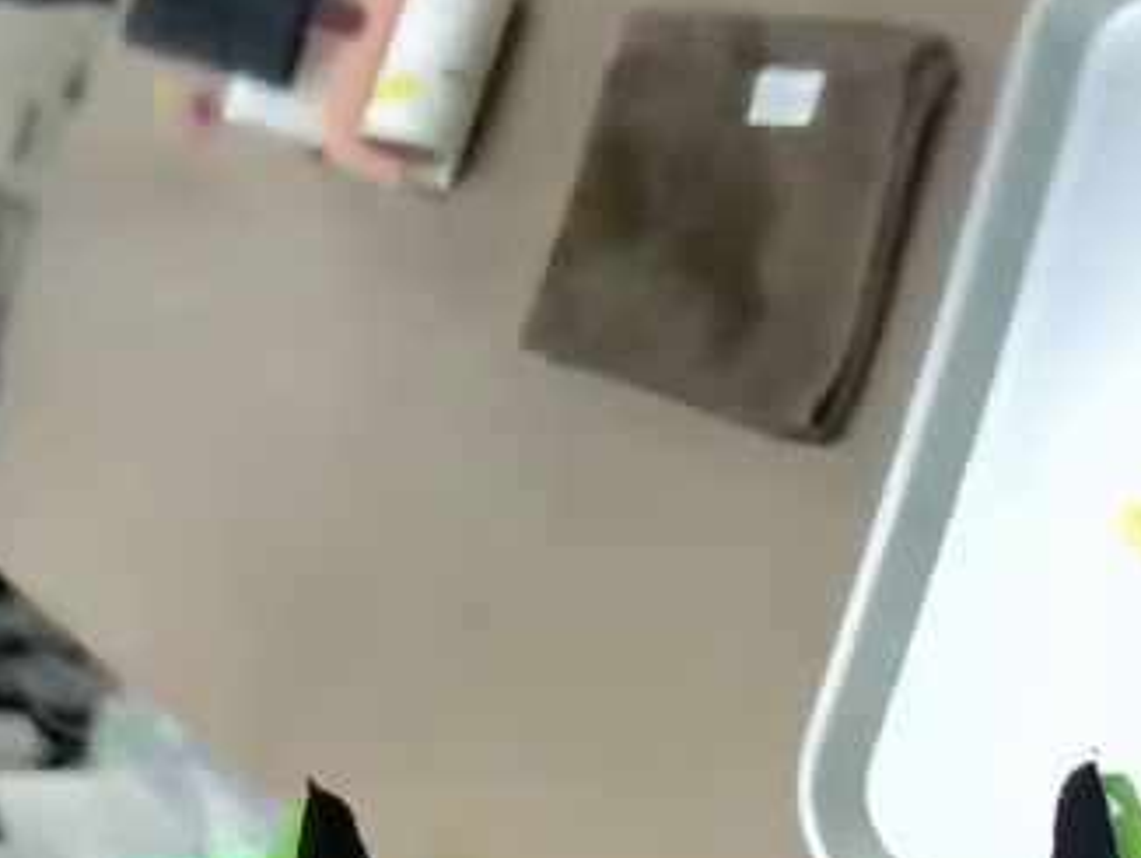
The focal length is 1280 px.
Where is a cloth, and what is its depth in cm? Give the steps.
Location: (740, 215)
Edges: (680, 405), (805, 18)
Span in the image = sqrt((805 - 680)**2 + (405 - 18)**2) = 407 px
Real span ~ 16.7 cm
Distance from the camera = focal length * real span / span in the image = 1280 * 16.7 / 407 = 52.5 cm
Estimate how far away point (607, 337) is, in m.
0.534
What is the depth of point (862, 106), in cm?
48.1
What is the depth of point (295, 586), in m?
0.640
